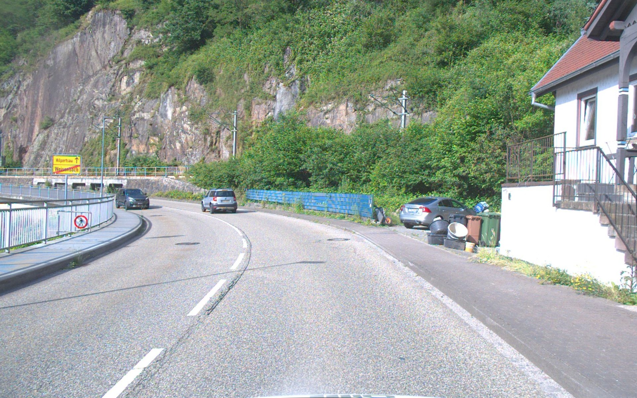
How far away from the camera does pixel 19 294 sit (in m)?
9.15

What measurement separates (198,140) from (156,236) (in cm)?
4913

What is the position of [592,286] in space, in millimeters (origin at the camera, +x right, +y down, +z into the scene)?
(3989, 1286, 7954)

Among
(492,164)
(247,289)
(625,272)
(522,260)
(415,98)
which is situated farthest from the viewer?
(415,98)

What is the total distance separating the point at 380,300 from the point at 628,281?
347cm

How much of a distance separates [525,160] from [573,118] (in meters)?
10.1

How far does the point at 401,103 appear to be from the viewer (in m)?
52.4

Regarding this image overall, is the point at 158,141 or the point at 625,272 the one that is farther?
the point at 158,141

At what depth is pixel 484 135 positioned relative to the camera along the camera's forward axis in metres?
29.4

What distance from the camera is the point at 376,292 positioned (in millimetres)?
8669

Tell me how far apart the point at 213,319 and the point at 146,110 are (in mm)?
76448

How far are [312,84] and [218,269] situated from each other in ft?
172

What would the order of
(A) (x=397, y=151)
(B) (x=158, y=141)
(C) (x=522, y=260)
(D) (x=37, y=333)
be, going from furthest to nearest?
(B) (x=158, y=141)
(A) (x=397, y=151)
(C) (x=522, y=260)
(D) (x=37, y=333)

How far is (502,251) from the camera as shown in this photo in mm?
13699

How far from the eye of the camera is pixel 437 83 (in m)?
49.7

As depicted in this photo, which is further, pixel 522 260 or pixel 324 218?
pixel 324 218

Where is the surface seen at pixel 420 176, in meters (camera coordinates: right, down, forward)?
(5.94, -1.09, 32.82)

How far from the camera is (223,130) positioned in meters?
66.6

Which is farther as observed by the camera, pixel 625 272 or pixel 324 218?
pixel 324 218

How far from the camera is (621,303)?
7.31 m

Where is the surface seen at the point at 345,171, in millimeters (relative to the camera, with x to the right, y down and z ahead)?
(1580, -1675, 38861)

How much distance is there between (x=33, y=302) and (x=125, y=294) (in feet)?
4.42

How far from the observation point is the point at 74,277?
432 inches
